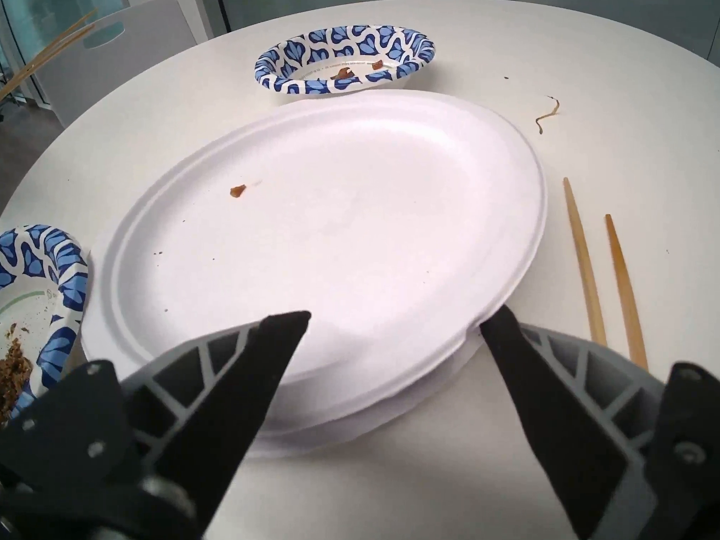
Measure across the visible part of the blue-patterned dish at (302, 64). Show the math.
True size ≈ 17.4 cm
Edges: (254, 68), (434, 50)
Size in the image = √((434 − 254)² + (68 − 50)²) = 181 px
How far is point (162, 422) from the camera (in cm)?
6.4
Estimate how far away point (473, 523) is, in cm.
10.8
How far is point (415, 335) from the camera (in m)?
0.121
